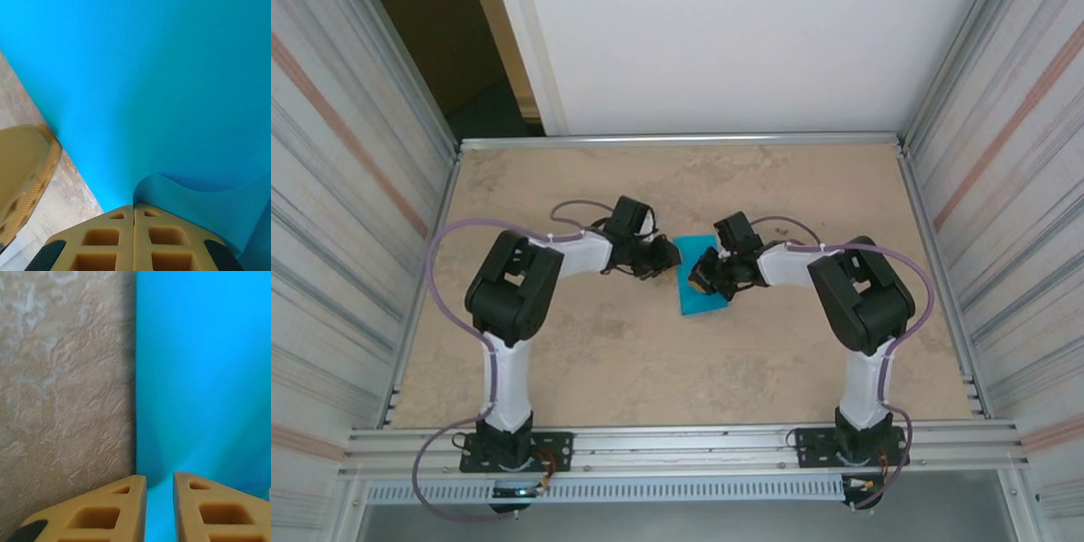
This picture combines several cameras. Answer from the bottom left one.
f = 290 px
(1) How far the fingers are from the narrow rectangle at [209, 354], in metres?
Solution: Around 0.050 metres.
